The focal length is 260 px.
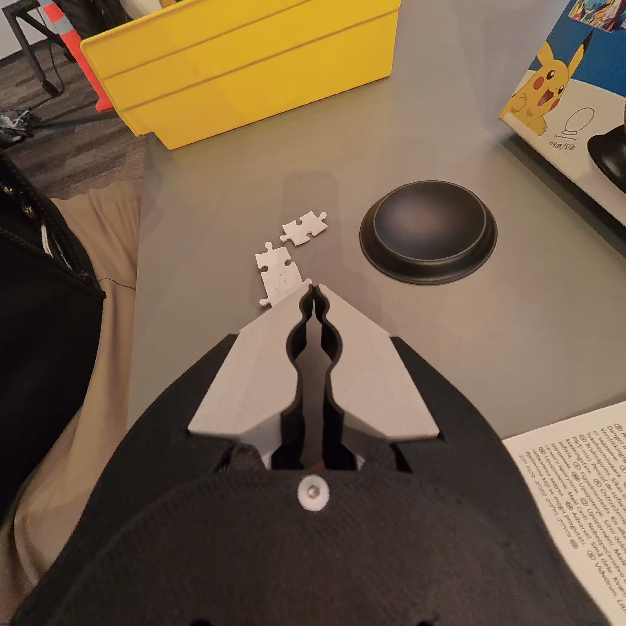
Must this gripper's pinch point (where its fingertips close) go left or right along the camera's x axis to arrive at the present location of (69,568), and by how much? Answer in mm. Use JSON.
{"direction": "left", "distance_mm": 41}

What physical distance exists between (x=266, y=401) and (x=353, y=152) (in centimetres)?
24.8

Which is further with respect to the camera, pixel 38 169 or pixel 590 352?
pixel 38 169

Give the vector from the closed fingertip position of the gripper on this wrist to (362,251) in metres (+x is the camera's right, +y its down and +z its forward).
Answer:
(0.036, -0.031, 0.041)

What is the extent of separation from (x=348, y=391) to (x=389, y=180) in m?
0.203

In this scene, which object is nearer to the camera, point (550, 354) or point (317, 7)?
point (550, 354)

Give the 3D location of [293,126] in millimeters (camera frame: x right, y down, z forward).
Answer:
(-21, -199, 280)

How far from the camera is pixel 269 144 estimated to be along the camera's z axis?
0.275m

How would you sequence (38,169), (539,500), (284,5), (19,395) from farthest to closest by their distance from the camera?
1. (38,169)
2. (284,5)
3. (19,395)
4. (539,500)

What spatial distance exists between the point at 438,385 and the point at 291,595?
0.059 meters

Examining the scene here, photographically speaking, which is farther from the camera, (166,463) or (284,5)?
(284,5)

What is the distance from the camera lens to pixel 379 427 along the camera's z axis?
0.065 m

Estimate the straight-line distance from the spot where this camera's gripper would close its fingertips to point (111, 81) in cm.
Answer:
27.4

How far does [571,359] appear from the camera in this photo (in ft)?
0.449

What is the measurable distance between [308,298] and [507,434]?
4.66 inches

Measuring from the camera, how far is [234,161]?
275 mm

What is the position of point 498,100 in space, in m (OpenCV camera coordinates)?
(0.163, -0.187, 0.232)

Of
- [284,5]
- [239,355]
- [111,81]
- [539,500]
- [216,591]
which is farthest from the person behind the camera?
[111,81]

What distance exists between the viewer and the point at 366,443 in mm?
68

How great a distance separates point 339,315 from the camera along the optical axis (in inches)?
4.19

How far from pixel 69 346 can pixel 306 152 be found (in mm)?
261

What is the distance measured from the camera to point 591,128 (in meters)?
0.152

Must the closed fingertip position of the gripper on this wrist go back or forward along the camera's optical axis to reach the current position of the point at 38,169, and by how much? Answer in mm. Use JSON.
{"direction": "forward", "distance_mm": 1740}

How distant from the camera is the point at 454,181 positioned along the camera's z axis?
204 mm

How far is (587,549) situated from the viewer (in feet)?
0.352

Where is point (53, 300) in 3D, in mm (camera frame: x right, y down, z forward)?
(-194, -9, 197)

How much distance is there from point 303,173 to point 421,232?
0.131 m
